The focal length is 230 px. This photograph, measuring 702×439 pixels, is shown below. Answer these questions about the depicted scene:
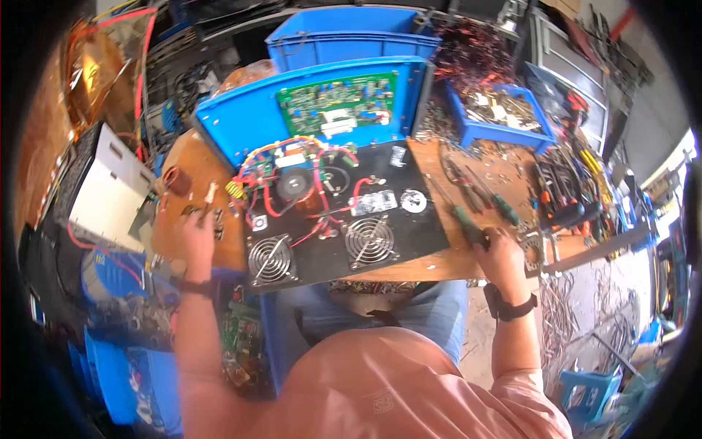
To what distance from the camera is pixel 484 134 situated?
0.493 metres

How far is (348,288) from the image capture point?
43.73 inches

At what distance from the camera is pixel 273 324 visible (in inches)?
23.75

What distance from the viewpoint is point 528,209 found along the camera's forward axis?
1.464ft

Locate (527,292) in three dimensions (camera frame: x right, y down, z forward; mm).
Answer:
(285, 131, 283)

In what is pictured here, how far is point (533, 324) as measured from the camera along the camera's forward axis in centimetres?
26.5

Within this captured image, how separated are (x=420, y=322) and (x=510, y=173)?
44.7 cm

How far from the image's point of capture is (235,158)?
0.425 meters

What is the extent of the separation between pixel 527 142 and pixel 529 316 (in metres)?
0.511

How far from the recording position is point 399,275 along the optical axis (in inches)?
15.81

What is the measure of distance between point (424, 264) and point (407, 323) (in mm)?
187

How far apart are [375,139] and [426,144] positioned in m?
0.136

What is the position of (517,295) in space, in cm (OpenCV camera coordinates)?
(25.8, 13.2, 28.1)

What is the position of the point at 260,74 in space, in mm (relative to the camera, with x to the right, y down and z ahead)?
(-287, -411, 525)

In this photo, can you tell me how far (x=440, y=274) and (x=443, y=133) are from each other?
0.357m

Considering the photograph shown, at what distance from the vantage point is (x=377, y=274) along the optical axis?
15.95 inches

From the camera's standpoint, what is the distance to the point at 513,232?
1.406 ft
